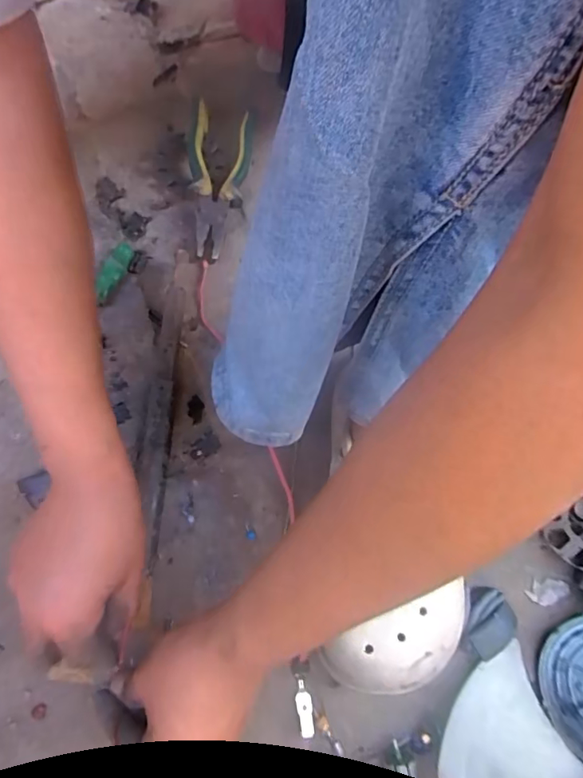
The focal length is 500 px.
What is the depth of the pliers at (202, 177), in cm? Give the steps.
Edges: (203, 99), (203, 261)
Physical size parallel to the image plane ≈ 16.9 cm
Size in the image = 261 − 99 = 162 px
Depth = focal length × physical size ÷ size in the image = 500 × 16.9 ÷ 162 = 52.2 cm
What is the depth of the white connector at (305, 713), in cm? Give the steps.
Edges: (299, 678), (310, 739)
Physical size parallel to the image plane ≈ 4.5 cm
Size in the image = √((310 − 299)² + (739 − 678)²) = 62 px
Depth = focal length × physical size ÷ size in the image = 500 × 4.5 ÷ 62 = 36.3 cm
